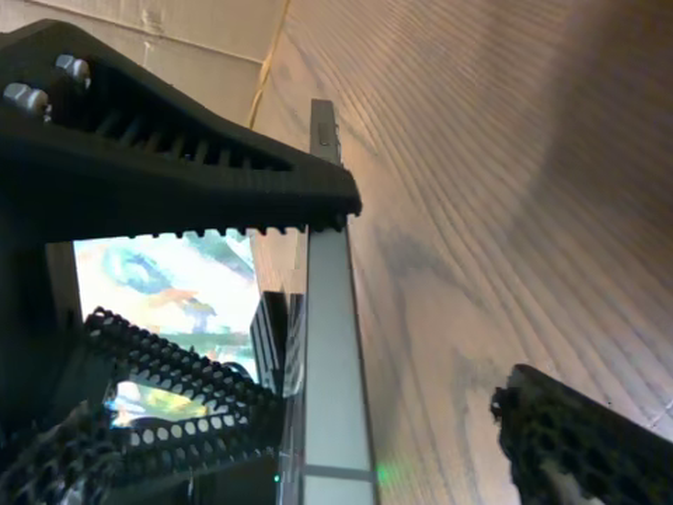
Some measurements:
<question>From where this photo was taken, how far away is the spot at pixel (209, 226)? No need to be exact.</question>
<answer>3in.</answer>
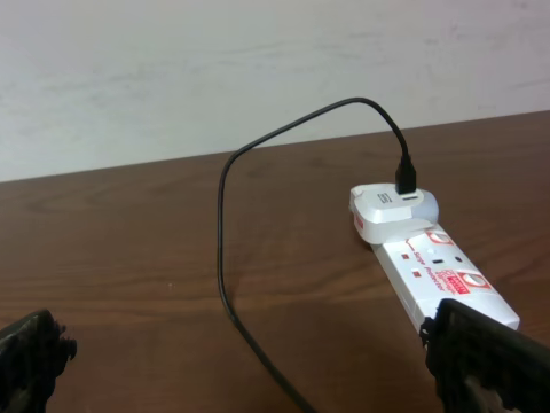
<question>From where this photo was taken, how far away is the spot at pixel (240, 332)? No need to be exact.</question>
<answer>12in.</answer>
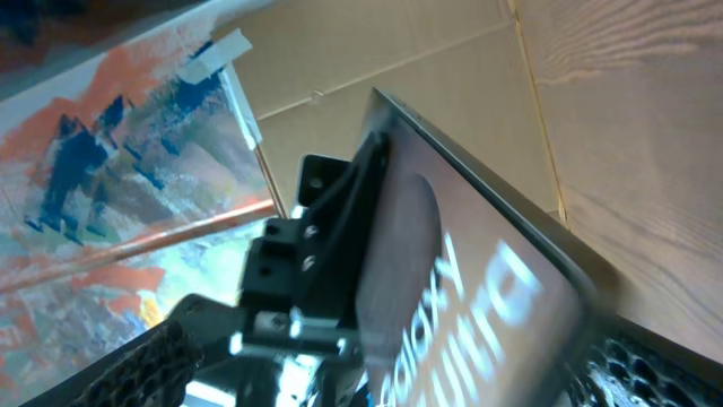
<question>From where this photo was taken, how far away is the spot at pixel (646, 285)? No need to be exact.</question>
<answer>18in.</answer>
